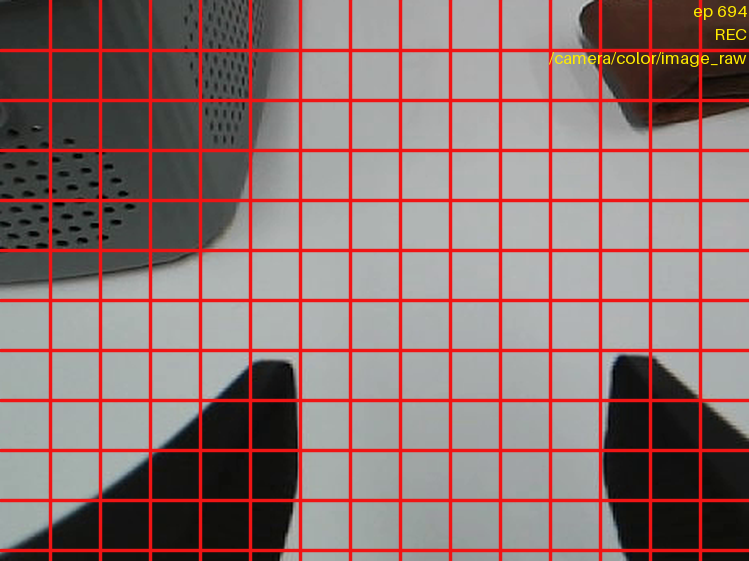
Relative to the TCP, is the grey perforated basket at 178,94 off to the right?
No.
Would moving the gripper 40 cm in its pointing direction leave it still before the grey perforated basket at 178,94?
No.
